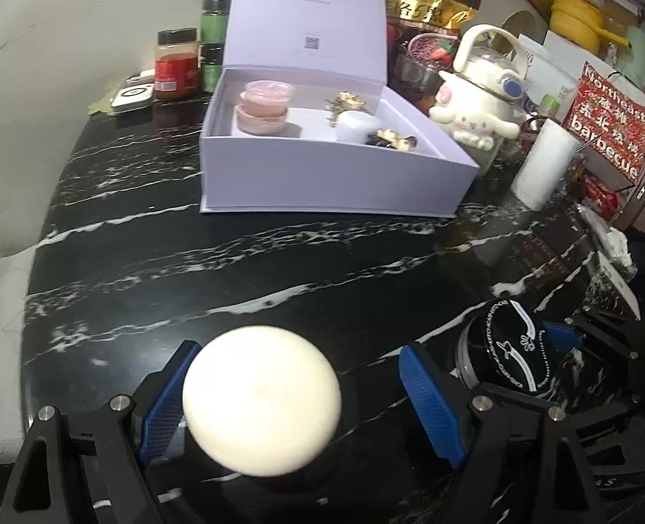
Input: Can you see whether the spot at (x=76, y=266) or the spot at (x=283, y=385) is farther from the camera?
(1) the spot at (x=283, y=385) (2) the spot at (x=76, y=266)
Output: 2
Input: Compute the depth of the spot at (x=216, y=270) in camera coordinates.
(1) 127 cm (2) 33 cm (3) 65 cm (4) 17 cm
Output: 4
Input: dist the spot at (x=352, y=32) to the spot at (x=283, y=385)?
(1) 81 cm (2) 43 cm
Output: 2
